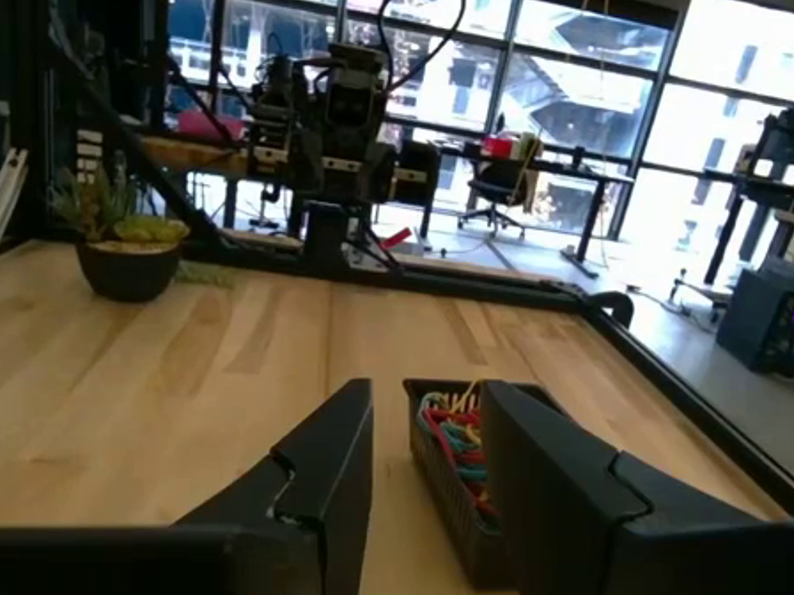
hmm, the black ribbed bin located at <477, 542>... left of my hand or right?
right
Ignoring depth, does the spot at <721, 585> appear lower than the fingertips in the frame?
yes
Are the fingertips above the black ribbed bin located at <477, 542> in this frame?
yes
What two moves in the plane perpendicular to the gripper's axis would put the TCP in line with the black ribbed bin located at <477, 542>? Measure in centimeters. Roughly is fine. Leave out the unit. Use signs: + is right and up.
(4, -16)
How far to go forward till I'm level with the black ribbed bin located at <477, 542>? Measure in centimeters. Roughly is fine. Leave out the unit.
14
